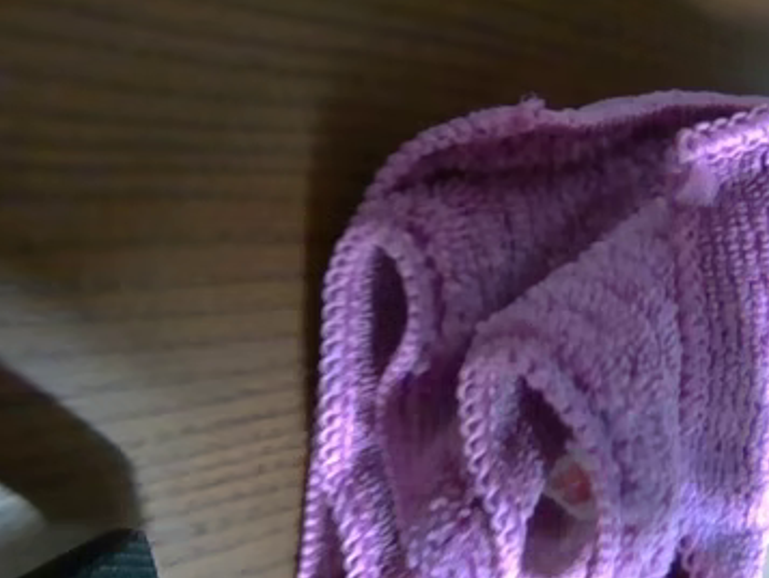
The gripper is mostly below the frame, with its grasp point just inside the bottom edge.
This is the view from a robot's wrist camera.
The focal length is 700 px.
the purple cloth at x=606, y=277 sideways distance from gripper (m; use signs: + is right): 0.019
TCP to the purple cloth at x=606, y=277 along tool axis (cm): 1.7
